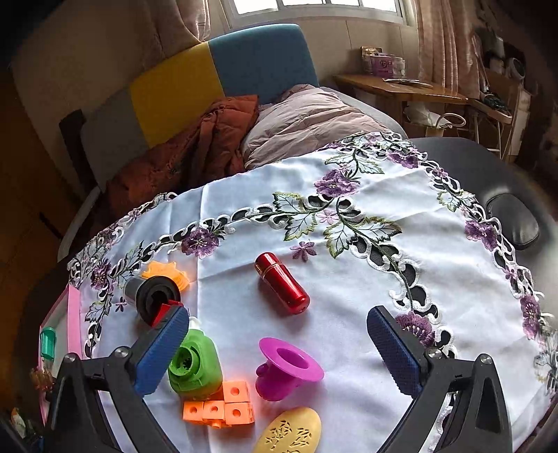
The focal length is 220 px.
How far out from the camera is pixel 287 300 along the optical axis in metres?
0.190

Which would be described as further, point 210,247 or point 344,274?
point 210,247

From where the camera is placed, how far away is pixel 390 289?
18.9 cm

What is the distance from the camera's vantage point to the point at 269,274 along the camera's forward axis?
0.207 meters

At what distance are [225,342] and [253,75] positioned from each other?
2.815ft

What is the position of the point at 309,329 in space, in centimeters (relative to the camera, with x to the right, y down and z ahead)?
(2.9, 7.9, 18.6)

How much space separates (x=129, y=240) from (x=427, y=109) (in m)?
1.134

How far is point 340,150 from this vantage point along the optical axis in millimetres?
353

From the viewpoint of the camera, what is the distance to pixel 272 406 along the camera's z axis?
144mm

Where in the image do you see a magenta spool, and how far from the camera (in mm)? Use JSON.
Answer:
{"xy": [286, 368], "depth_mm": 126}

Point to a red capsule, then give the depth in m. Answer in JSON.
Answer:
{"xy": [283, 282], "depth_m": 0.198}

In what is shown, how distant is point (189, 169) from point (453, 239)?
2.036 feet

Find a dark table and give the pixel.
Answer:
(506, 174)

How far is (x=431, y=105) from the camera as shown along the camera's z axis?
62.5 centimetres

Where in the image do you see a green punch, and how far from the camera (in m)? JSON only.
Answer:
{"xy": [195, 366], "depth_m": 0.146}

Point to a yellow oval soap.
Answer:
(289, 434)

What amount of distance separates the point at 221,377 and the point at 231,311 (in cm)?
7.4

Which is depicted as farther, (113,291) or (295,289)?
(113,291)

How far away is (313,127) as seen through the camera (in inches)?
17.32

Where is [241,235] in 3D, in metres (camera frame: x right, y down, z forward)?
(-0.046, -0.011, 0.277)

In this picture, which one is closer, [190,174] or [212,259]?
[212,259]

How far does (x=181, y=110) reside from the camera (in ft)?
2.163
